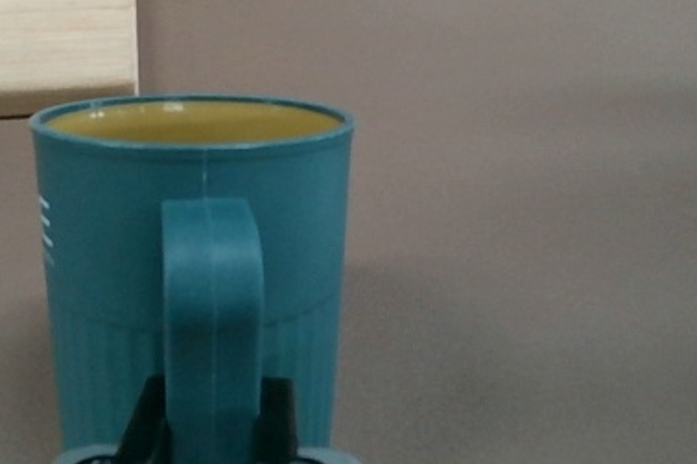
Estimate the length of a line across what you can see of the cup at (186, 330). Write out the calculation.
Real size ≈ 6.9 cm
Edges: (52, 330), (338, 330)
Size in the image = 338 - 52 = 286 px
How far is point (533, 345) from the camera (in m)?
0.252
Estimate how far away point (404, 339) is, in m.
0.252
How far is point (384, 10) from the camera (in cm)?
40.8
